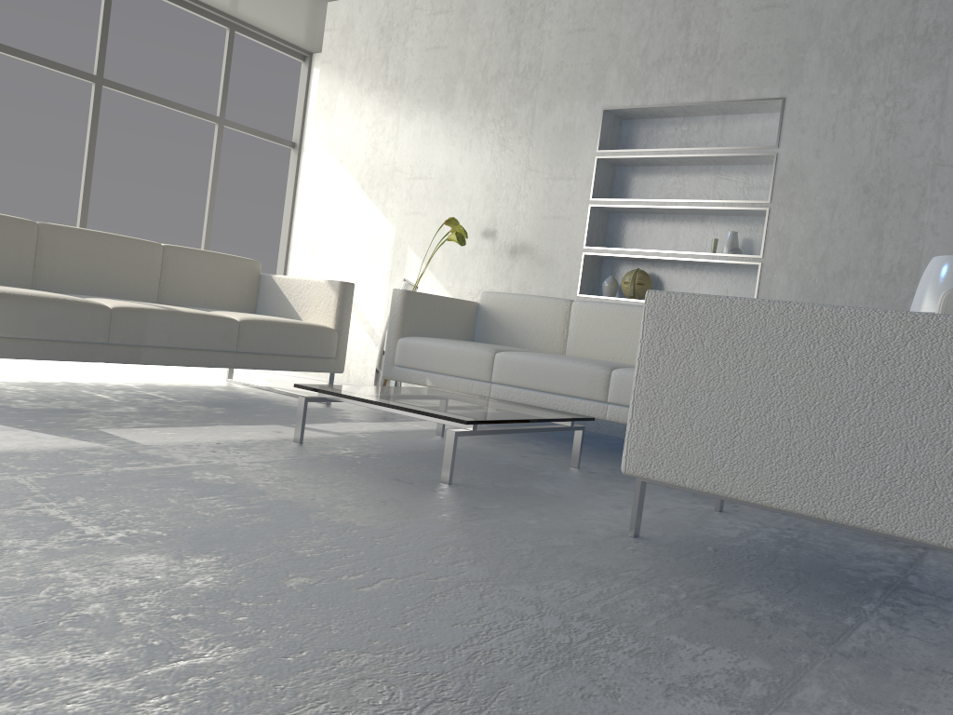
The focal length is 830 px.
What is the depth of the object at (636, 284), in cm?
424.6
